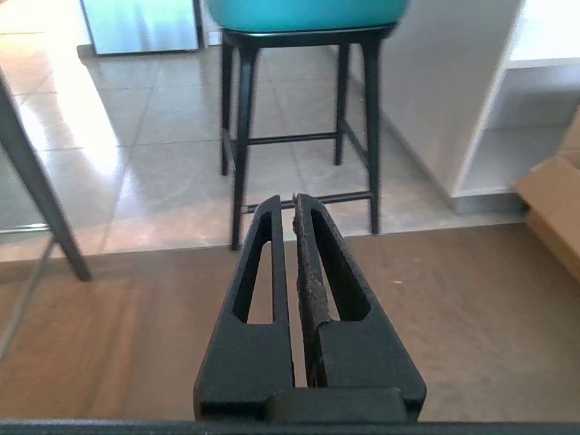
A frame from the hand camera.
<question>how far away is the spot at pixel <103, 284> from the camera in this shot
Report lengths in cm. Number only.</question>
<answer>92.5</answer>
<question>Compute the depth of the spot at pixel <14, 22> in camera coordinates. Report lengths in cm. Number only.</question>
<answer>277.9</answer>
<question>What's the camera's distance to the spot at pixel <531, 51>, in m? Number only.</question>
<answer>0.891</answer>
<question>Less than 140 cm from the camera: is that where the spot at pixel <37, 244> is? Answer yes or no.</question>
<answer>yes</answer>
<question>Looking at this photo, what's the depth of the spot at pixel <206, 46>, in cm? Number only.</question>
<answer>236.5</answer>
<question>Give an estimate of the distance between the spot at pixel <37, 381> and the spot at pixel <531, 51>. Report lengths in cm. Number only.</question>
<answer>125.5</answer>
